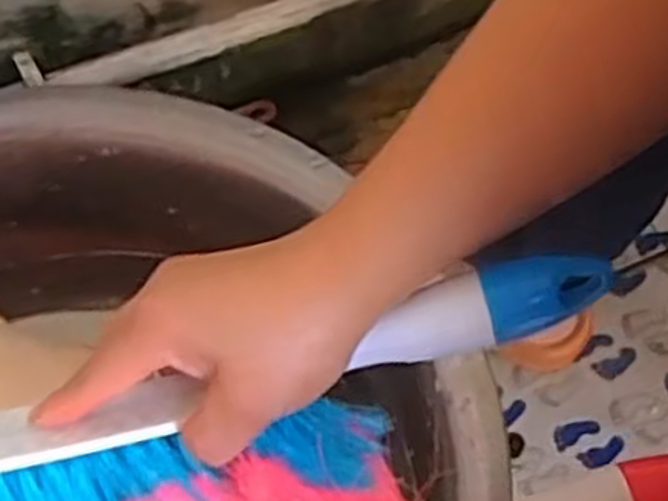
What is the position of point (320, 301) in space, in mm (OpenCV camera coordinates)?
(-4, 19, 360)

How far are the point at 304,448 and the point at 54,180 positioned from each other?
0.414m

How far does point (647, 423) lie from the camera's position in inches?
28.67

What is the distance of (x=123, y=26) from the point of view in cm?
82.5

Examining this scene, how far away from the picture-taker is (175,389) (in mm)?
394

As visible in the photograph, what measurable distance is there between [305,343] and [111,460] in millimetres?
98

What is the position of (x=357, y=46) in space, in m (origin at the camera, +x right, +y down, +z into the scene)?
(0.024, -0.184, 0.925)

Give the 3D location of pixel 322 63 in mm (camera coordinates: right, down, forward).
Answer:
(-8, -169, 926)

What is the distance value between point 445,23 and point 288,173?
1.066ft

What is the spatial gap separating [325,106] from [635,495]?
1.964ft

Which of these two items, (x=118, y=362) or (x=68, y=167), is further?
(x=68, y=167)

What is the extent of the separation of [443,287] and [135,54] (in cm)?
49.1

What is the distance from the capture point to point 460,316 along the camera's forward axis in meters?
0.377

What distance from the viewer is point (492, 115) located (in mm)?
338

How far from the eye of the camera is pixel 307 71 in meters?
0.927

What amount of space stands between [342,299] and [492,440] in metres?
0.231

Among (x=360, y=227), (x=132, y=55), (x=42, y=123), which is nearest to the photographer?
(x=360, y=227)

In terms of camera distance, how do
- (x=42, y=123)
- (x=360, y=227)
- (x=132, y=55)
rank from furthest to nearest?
(x=132, y=55)
(x=42, y=123)
(x=360, y=227)

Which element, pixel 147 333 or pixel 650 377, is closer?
pixel 147 333

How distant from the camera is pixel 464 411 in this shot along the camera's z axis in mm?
572

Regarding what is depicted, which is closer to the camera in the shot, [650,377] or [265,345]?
[265,345]

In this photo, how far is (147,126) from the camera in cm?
71.1

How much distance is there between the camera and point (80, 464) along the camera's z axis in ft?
1.308
